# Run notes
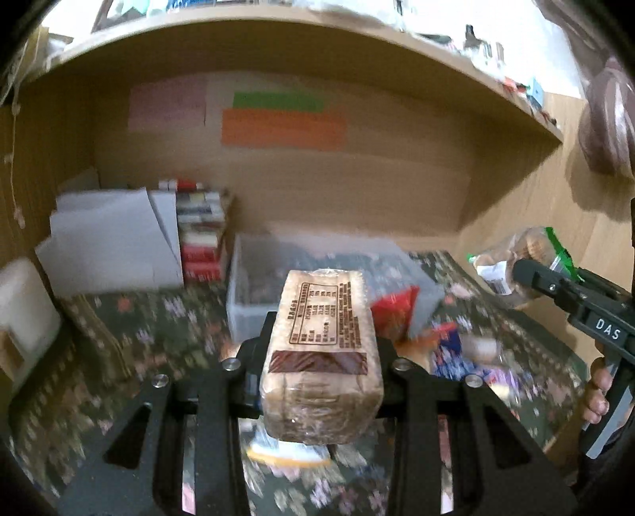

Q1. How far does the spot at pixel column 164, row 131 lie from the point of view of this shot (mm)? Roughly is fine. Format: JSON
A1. {"value_mm": 299}

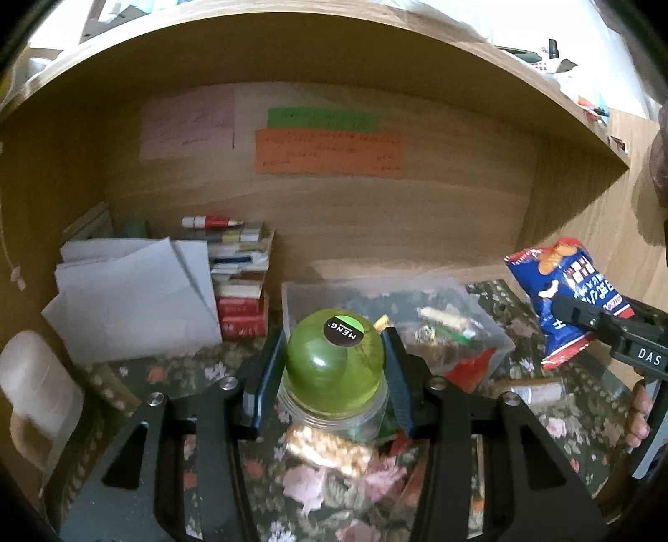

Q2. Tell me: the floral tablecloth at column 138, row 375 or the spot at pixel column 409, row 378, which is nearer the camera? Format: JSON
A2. {"value": "spot at pixel column 409, row 378"}

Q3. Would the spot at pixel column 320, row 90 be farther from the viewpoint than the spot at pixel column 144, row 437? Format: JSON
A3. {"value": true}

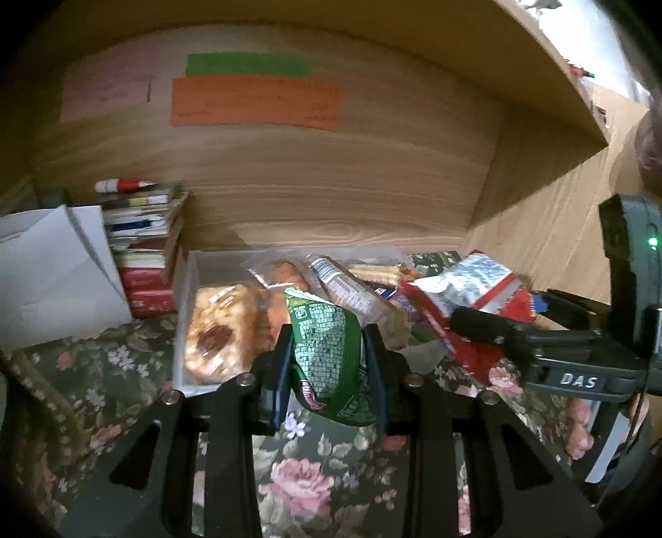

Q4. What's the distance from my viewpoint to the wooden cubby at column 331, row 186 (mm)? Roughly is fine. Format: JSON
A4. {"value_mm": 335}

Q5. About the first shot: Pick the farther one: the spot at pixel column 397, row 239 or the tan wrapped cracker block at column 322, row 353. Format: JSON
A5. {"value": "spot at pixel column 397, row 239"}

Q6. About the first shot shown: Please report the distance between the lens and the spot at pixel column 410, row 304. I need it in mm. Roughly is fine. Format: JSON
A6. {"value_mm": 241}

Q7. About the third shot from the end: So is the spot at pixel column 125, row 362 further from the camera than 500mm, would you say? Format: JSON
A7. {"value": false}

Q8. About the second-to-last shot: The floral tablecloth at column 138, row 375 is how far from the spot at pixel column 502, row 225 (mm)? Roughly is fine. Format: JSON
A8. {"value_mm": 619}

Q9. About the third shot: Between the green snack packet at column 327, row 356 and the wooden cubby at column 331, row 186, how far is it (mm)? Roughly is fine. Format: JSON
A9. {"value_mm": 278}

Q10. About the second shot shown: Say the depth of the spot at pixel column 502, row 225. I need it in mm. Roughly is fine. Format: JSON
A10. {"value_mm": 425}

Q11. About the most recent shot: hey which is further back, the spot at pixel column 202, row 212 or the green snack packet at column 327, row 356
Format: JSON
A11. {"value": "spot at pixel column 202, row 212"}

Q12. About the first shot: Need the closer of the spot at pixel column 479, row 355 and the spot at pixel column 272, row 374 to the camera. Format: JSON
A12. {"value": "spot at pixel column 272, row 374"}

